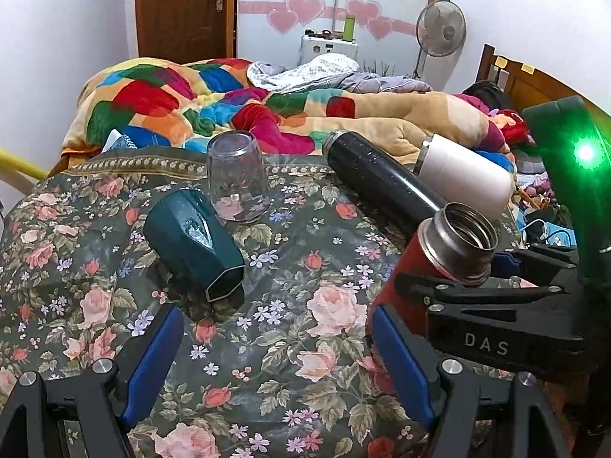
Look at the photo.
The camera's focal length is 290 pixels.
Operator: If the arm carries something sideways from the red flask to the teal faceted cup, which direction does it move across the picture, left or right?
Robot: Left.
Operator: By the rule that equal-sized things look smaller with distance, which of two equal-sized objects at these positions would seem largest, the red flask or the teal faceted cup?
Robot: The red flask.
Operator: If someone blew on the teal faceted cup from the side facing the middle of the photo, which way would it drift in the image, right or left?
Robot: Left.
